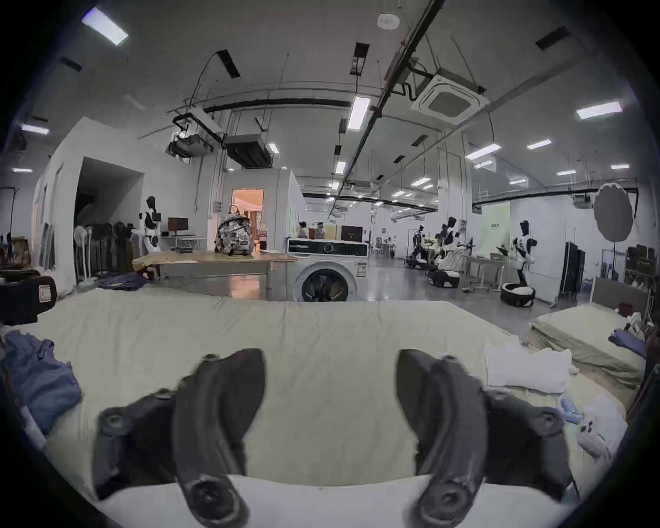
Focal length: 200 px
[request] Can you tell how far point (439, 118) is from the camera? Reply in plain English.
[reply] The camera sees point (439, 118) at a depth of 2.55m.
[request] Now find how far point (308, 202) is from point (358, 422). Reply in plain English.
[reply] Going straight from point (358, 422) to point (308, 202) covers 8.40m.
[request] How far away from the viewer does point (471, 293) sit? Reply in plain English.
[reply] Point (471, 293) sits 3.33m from the camera.
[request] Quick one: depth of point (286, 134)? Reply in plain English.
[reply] The camera's distance to point (286, 134) comes out to 6.64m.
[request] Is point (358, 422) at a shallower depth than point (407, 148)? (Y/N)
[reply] Y
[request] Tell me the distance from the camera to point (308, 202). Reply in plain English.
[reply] The picture puts point (308, 202) at a depth of 8.10m.
